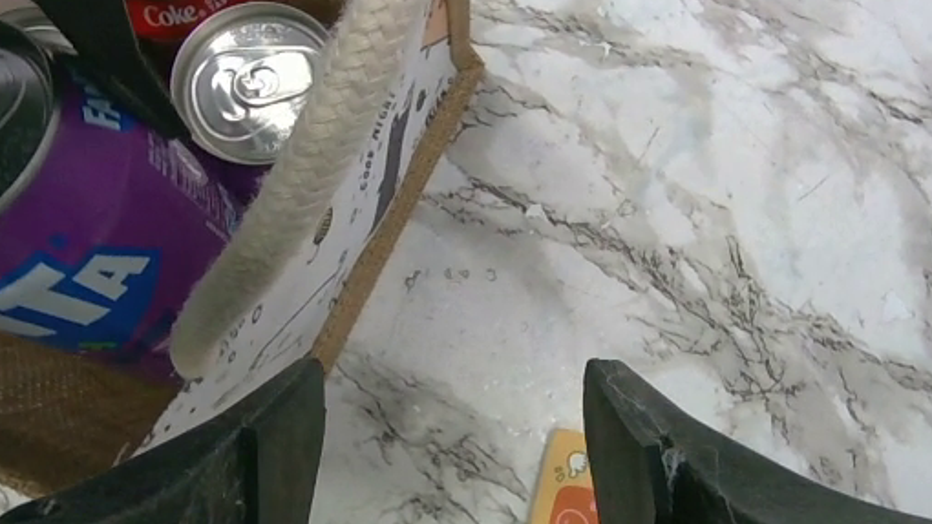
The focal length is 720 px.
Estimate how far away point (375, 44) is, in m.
0.100
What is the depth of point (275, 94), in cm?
22.3
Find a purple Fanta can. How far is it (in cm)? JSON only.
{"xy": [59, 225], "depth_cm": 14.4}
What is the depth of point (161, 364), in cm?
20.4
